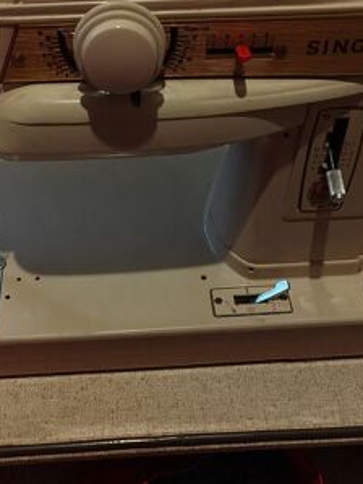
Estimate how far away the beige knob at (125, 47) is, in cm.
26.9
